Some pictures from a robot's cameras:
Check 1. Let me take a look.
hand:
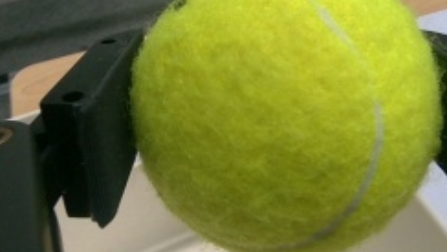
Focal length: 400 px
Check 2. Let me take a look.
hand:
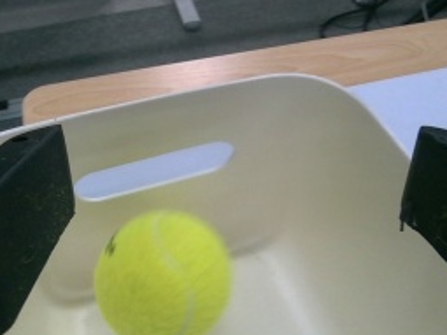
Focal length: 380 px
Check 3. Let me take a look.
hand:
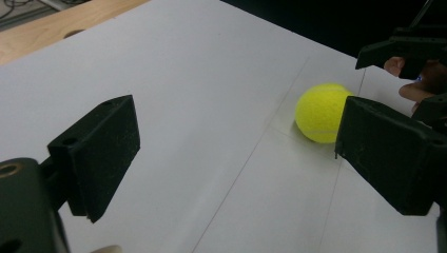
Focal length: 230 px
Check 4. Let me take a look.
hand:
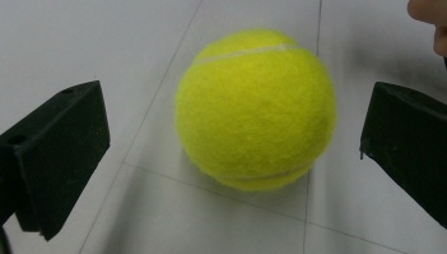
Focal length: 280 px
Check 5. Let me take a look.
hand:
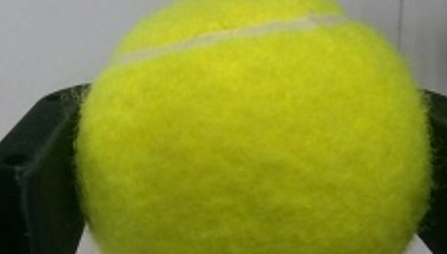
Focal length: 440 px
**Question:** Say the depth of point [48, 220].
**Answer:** Its depth is about 7.7 centimeters.

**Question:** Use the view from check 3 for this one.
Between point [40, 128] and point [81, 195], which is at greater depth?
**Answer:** That's point [40, 128].

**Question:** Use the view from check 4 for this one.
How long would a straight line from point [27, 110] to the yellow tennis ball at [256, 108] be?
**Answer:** That's roughly 11.8 centimeters.

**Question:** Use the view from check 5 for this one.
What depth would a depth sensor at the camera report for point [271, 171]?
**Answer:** Close to 6.4 centimeters.

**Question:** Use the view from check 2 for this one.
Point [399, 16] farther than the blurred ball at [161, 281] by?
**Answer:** 148.8 centimeters farther.

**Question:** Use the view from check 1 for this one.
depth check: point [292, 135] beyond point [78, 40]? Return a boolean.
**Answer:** False

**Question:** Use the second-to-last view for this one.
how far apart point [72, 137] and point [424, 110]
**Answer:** They're about 8.6 centimeters apart.

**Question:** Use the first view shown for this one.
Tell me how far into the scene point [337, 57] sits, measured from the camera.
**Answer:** About 6.7 centimeters from the camera.

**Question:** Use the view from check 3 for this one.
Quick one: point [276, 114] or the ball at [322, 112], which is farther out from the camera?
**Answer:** Point [276, 114], I'd say.

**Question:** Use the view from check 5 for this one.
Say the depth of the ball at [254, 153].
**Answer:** Approximately 6.3 centimeters.

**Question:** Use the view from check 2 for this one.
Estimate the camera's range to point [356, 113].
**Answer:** It's 16.9 centimeters away.

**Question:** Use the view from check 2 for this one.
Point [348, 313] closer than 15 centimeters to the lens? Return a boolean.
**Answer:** False

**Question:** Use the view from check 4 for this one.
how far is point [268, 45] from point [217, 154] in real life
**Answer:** Approximately 4.3 centimeters.

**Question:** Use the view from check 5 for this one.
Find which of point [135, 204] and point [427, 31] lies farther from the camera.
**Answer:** Point [427, 31] lies farther out.

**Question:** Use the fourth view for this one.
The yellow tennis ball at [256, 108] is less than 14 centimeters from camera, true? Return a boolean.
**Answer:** True

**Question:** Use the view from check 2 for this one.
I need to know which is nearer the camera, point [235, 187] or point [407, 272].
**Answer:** The closer one is point [407, 272].

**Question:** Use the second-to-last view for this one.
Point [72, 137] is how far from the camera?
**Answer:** Somewhere near 7.1 centimeters.

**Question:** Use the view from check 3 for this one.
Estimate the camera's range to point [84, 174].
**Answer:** 6.3 centimeters, roughly.

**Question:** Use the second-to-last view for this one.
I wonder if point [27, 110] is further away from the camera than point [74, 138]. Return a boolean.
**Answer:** True

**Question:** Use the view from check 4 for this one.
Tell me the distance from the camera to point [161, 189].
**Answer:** Estimated at 12.9 centimeters.

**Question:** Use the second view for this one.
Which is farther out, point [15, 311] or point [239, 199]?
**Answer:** The farther one is point [239, 199].

